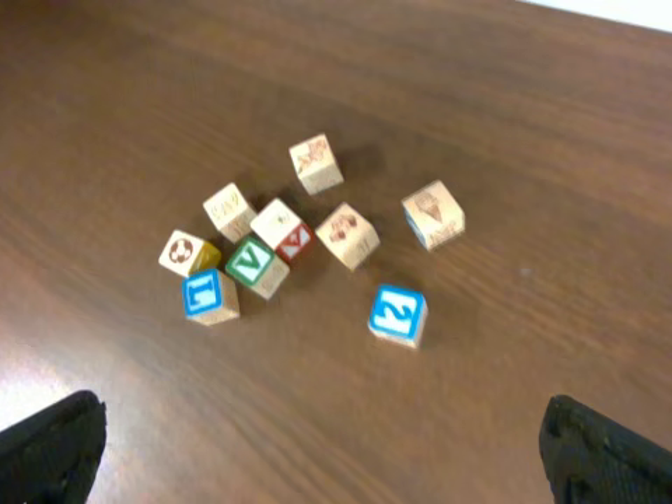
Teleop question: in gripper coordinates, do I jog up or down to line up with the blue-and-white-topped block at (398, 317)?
down
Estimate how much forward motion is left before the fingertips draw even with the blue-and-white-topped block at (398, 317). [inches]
about 6.8 inches
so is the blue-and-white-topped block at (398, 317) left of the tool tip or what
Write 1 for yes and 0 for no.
0
